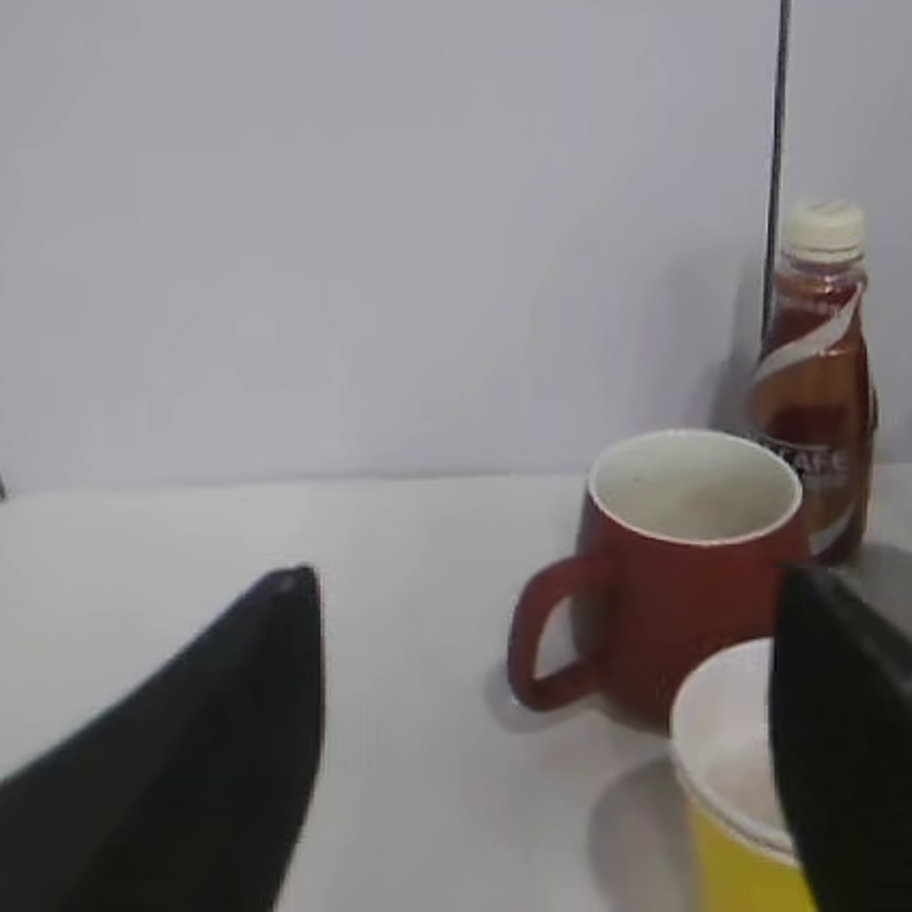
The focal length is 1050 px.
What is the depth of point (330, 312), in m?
0.518
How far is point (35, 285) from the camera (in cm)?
50.8
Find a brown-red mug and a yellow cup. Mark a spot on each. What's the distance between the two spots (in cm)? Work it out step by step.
Brown-red mug: at (670, 568), depth ≈ 35.3 cm
Yellow cup: at (747, 784), depth ≈ 27.6 cm
Offset across the image ≈ 4.1 cm
Depth offset = 35.3 − 27.6 = 7.7 cm
Distance = √(offset across the image² + depth offset²) = √(4.1² + 7.7²) = 8.7 cm
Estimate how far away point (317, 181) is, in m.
0.492
